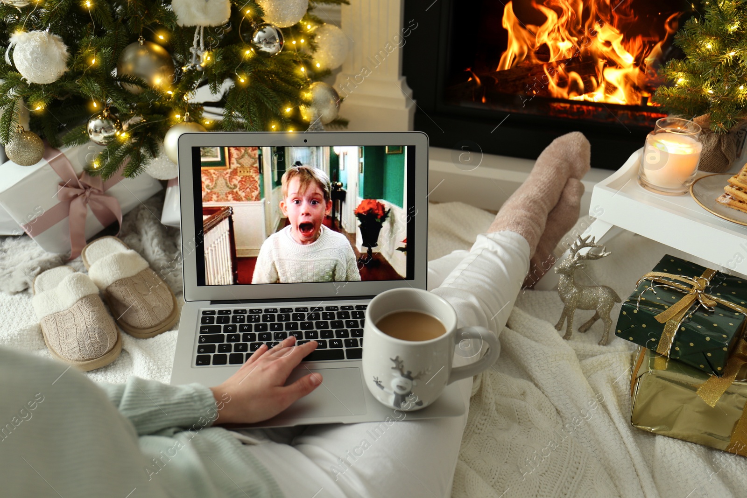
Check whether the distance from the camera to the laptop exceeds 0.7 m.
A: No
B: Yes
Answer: B: Yes
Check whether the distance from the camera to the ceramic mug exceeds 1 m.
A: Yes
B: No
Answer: B: No
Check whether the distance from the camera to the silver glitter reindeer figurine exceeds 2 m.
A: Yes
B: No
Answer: B: No
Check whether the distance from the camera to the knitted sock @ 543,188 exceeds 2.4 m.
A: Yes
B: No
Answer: B: No
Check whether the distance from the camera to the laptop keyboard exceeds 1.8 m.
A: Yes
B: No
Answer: B: No
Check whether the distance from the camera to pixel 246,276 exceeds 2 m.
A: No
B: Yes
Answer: A: No
